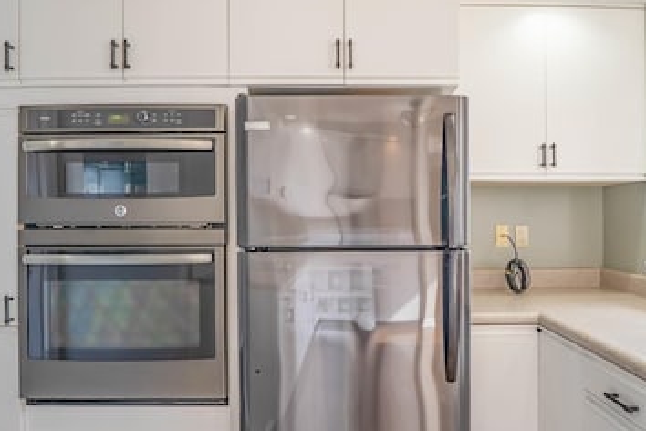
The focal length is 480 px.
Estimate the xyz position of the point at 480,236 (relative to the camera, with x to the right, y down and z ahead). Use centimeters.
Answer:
(79, 11, 233)

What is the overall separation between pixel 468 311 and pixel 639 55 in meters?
1.43

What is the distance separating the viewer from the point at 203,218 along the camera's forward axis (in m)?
1.75

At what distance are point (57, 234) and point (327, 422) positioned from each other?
1154 millimetres

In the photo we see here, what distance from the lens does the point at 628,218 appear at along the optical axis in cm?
215

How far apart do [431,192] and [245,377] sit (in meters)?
0.86

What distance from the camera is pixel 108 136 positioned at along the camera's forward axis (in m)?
1.79

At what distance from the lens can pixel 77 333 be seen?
179 cm

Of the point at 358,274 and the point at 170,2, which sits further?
the point at 170,2

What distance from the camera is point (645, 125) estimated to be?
6.60 ft

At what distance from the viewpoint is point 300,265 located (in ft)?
5.15

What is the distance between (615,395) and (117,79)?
1.90 m

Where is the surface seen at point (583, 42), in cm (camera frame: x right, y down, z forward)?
(113, -75, 203)

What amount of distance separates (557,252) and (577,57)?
36.3 inches

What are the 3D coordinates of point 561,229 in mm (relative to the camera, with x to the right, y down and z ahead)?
(1197, 71, 2329)

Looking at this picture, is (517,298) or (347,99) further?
(517,298)

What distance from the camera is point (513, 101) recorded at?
6.68ft

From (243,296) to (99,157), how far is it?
2.42ft

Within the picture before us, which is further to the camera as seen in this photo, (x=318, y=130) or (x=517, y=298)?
(x=517, y=298)

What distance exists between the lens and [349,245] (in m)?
1.56

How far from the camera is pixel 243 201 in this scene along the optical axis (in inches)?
63.6
